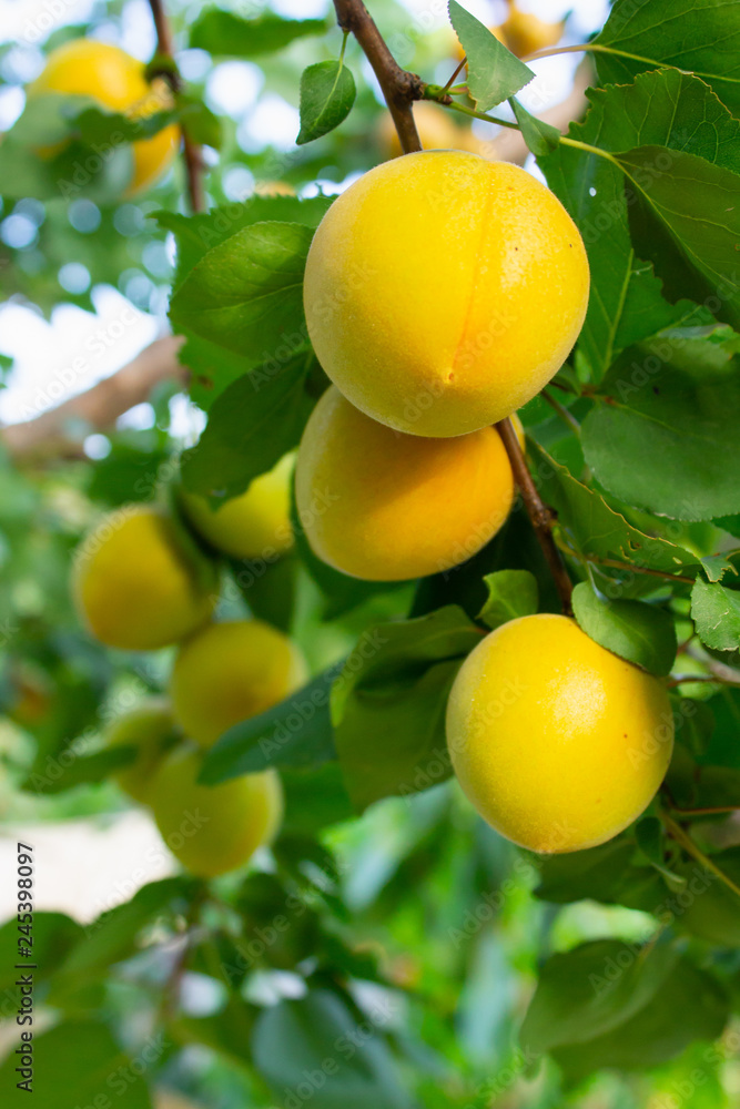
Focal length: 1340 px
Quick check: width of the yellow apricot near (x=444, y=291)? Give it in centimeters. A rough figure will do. 5 centimeters
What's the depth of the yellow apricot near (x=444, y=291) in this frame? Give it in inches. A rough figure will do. 8 inches
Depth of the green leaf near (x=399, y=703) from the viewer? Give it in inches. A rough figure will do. 11 inches
